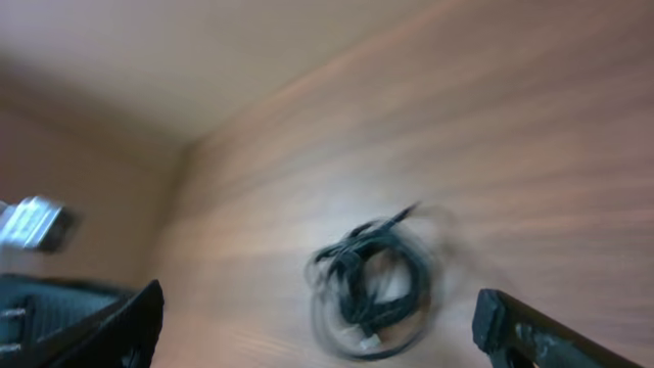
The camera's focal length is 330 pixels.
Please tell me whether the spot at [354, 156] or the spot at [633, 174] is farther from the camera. the spot at [354, 156]
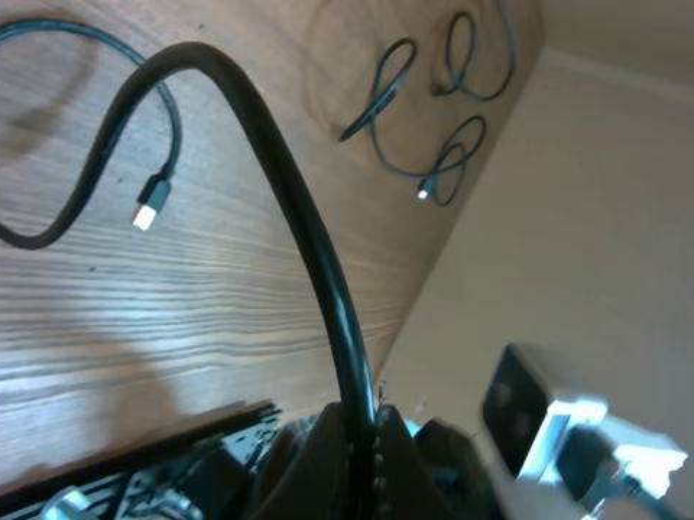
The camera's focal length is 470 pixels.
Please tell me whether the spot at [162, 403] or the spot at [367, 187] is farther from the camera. the spot at [367, 187]
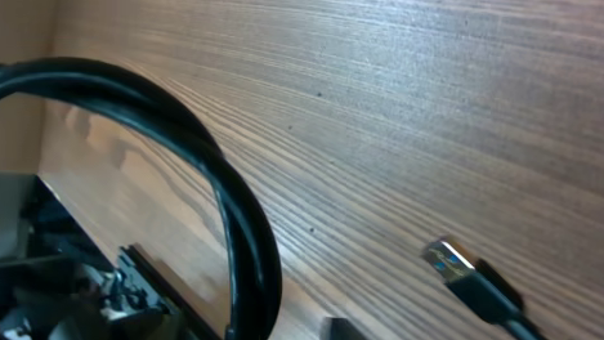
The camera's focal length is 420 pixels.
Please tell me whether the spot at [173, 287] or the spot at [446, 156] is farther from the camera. the spot at [173, 287]
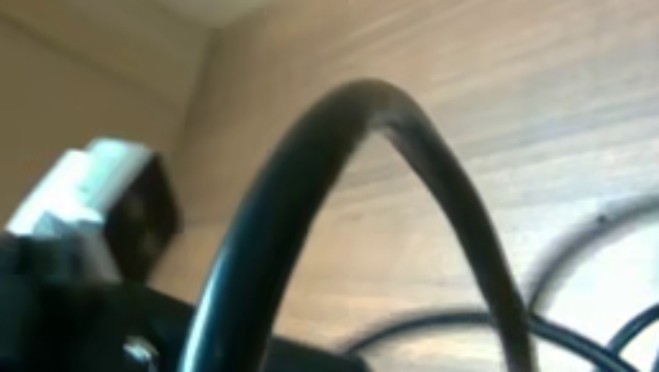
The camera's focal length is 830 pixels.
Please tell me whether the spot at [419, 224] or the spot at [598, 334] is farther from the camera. the spot at [419, 224]
